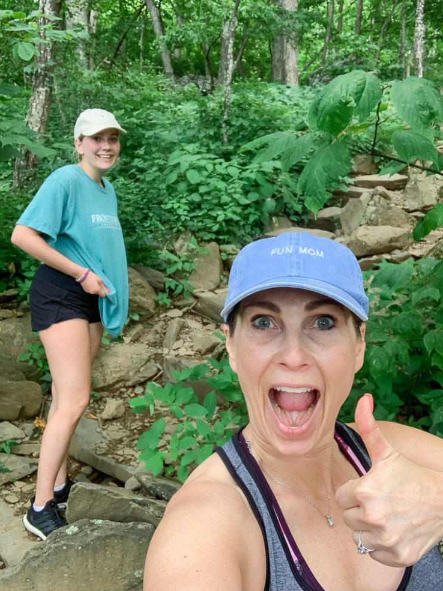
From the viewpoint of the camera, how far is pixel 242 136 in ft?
27.9

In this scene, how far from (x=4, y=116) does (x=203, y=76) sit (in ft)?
49.8

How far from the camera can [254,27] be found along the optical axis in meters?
11.1

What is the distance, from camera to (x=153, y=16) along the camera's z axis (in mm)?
15093

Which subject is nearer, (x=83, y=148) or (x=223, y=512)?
(x=223, y=512)

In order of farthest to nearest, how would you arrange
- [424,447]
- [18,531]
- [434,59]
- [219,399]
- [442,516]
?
[434,59]
[219,399]
[18,531]
[424,447]
[442,516]

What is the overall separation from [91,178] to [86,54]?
31.7 ft

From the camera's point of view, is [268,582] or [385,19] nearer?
[268,582]

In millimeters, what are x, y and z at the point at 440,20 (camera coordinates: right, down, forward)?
(5833, -7301, 14163)

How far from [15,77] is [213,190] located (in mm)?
7476

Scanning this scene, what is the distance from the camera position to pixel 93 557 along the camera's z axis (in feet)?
7.22

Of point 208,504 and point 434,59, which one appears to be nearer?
point 208,504

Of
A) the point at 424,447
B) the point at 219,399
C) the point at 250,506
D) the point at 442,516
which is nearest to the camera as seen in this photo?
the point at 442,516

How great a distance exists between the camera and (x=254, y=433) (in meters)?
1.50

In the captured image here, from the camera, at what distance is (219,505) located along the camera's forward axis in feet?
4.01

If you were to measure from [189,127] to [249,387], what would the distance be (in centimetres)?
790

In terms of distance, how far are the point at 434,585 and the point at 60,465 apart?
2138mm

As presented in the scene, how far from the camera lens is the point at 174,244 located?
22.2 feet

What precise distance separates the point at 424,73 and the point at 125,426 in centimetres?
1321

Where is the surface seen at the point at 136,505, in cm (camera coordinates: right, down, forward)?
(-43, 107, 270)

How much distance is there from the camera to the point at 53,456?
2.86 meters

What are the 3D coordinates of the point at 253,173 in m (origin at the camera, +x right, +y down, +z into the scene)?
(0.44, -1.68, 7.35)

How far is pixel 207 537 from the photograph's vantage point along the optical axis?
1125mm
